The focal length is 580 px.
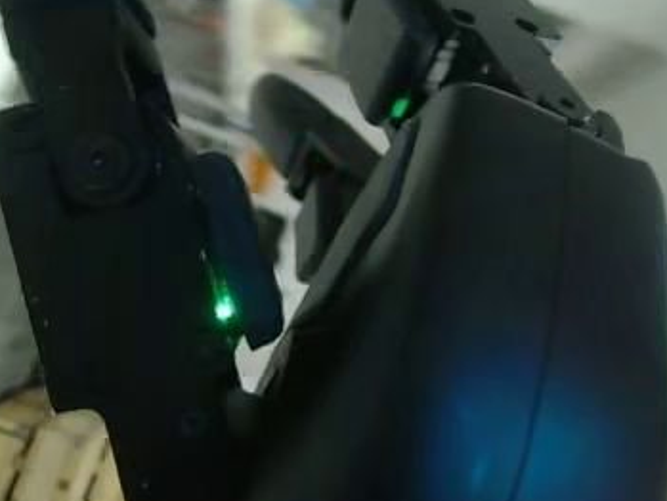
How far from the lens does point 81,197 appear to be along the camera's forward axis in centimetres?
7.1

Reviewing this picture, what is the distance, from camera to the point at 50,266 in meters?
0.07

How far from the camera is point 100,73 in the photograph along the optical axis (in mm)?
73

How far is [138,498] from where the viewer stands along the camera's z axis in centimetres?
7.2

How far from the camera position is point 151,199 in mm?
74

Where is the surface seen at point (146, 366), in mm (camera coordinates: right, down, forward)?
(-24, 15, 73)

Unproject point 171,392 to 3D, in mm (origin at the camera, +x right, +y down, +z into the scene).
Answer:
(-21, 18, 73)

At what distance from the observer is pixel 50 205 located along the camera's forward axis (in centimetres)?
7.2

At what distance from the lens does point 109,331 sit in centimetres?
7.2

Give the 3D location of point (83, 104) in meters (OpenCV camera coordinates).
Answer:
(-0.033, -0.019, 0.072)

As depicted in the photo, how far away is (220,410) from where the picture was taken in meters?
0.07

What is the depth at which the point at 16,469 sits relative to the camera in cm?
297.0
